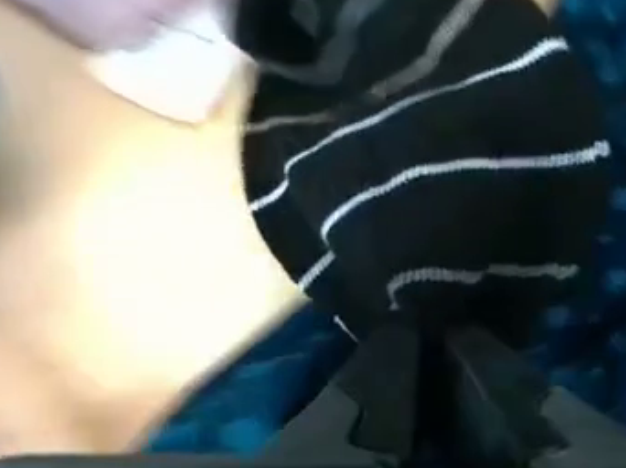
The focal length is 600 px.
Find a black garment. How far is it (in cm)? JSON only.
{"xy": [421, 128], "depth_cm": 12.1}
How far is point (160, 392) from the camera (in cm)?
16.1
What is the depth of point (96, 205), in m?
0.172
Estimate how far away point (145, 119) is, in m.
0.179
